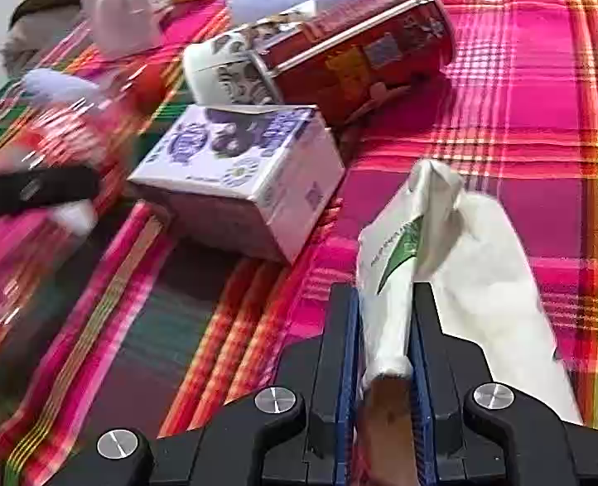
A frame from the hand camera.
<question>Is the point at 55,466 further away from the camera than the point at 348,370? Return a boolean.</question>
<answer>True</answer>
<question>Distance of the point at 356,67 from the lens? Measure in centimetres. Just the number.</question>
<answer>20.1</answer>
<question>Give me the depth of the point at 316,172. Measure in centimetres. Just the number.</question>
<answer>19.4</answer>
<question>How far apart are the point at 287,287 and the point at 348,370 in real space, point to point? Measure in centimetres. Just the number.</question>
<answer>9.7</answer>
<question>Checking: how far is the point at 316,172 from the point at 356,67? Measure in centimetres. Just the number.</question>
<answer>4.8</answer>
